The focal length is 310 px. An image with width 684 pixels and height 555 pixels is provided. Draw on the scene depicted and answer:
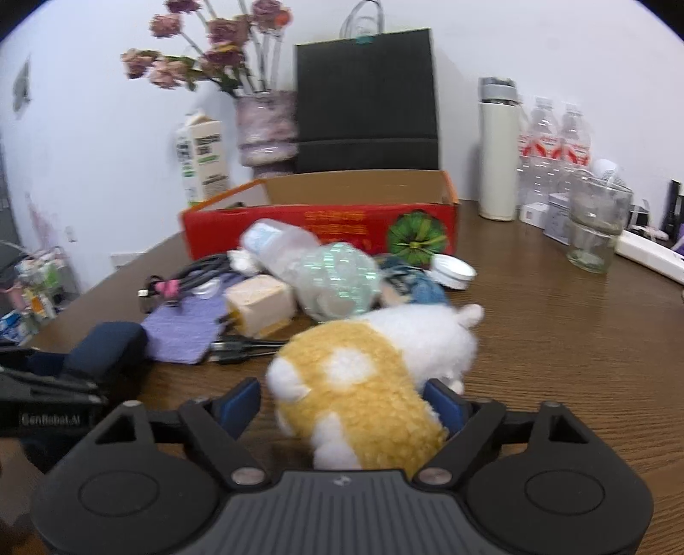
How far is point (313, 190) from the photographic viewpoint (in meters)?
0.520

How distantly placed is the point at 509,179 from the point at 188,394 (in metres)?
0.490

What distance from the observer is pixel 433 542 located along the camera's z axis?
39mm

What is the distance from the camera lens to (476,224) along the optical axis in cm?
43.3

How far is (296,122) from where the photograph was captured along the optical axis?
1.642 feet

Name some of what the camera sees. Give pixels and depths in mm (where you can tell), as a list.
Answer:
- white flask (498, 149): 390 mm
- white lid (452, 270): 268 mm
- milk carton (205, 157): 500 mm
- open red cardboard box (319, 226)
- black paper bag (368, 97): 445 mm
- glass (598, 226)

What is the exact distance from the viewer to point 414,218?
0.290 meters

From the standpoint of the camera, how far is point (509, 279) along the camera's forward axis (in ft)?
0.941

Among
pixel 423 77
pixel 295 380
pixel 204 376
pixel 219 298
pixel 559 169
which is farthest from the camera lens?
pixel 559 169

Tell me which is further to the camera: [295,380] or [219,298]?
[219,298]

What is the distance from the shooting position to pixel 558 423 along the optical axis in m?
0.075

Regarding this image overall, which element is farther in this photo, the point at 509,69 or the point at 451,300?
the point at 509,69

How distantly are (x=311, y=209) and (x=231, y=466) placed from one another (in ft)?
0.922

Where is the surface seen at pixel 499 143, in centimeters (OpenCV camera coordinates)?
(23.2, -24.5, 38.3)

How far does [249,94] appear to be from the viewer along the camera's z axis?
18.90 inches

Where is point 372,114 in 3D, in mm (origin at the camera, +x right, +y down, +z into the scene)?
(49, -324, 457)

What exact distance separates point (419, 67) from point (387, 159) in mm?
172

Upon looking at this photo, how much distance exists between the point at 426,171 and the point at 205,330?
1.321 feet
